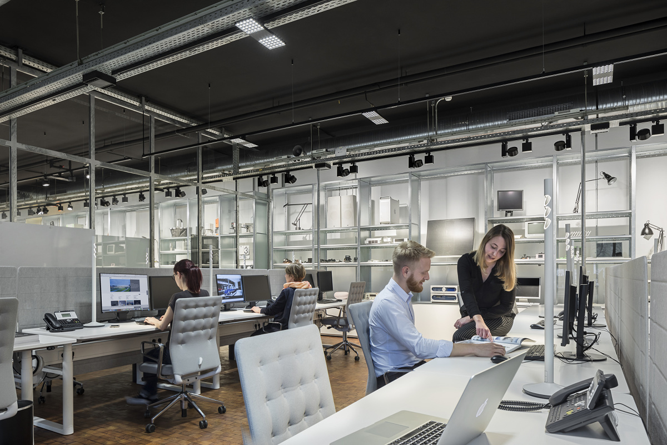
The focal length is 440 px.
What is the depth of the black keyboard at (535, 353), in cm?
218.4
